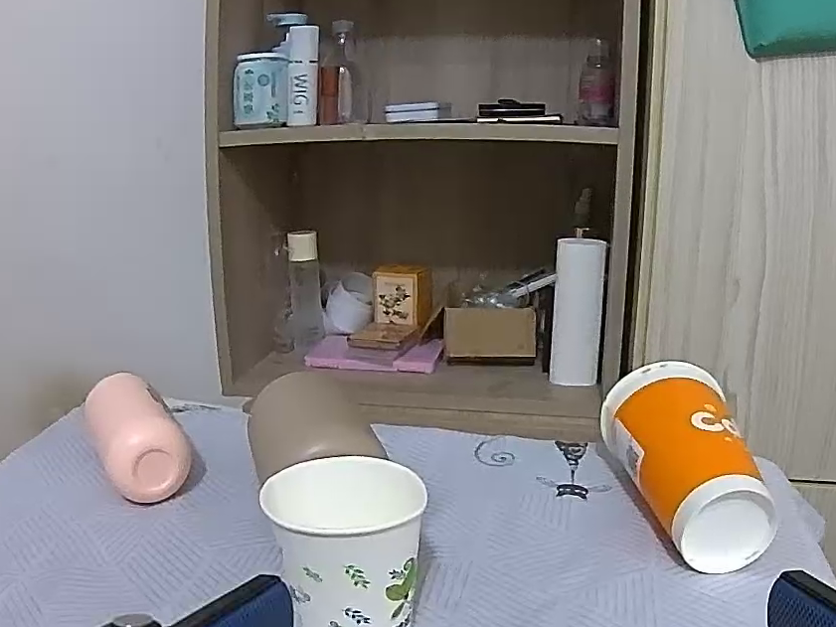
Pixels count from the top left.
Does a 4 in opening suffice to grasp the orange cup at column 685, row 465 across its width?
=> Yes
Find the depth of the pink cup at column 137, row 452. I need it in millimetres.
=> About 420 mm
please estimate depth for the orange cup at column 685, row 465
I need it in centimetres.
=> About 41.5 cm
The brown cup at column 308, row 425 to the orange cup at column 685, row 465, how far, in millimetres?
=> About 214 mm
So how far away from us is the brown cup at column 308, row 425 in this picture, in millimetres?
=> About 406 mm
